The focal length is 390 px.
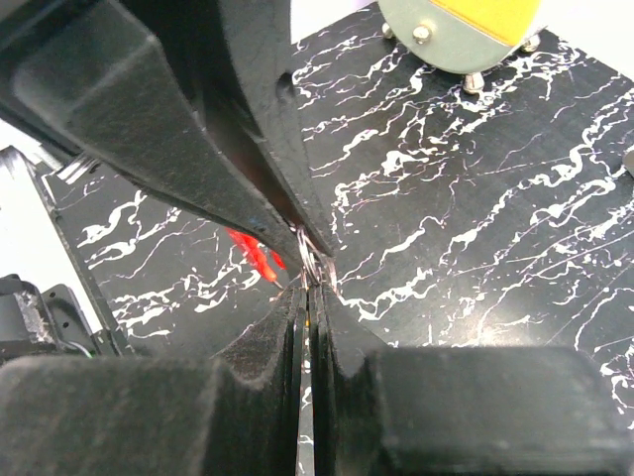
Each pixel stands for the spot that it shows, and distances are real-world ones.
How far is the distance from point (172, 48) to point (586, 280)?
0.441 metres

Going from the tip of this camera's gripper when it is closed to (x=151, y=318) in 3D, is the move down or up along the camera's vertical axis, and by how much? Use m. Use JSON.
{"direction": "down", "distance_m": 0.061}

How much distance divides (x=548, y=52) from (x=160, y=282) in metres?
0.605

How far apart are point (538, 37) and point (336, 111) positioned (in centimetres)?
31.0

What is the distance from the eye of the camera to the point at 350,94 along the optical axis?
52.5cm

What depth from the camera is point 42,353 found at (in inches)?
10.45

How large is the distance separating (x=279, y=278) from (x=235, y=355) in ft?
1.070

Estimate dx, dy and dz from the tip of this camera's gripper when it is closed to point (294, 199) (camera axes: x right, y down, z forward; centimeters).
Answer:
(0.0, -3.1, -1.7)

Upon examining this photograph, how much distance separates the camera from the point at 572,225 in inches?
16.67

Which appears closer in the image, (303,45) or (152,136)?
(152,136)

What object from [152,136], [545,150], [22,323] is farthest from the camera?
[545,150]

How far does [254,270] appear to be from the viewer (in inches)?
16.20

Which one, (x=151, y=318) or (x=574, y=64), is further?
(x=574, y=64)

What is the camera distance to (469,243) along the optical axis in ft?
1.369

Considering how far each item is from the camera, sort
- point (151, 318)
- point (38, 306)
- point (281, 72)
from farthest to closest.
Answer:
point (151, 318) > point (38, 306) > point (281, 72)

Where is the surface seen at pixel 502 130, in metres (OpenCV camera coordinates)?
(0.233, -0.140, 0.488)

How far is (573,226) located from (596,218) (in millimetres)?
31

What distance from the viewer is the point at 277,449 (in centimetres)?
6.8

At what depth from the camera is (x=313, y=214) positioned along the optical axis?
0.467 ft

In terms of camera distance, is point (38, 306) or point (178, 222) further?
point (178, 222)

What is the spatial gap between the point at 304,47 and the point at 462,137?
0.882 feet

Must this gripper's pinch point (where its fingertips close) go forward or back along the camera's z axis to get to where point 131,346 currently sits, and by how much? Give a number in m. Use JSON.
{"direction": "forward", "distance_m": 0.229}

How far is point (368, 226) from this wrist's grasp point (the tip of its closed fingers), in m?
0.291

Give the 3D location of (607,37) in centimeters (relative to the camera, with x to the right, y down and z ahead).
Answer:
(40.3, -28.4, 53.6)

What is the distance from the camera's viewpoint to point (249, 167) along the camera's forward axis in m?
0.130

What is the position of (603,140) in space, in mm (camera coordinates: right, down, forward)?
(354, -125, 477)

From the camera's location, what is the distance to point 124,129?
73 mm
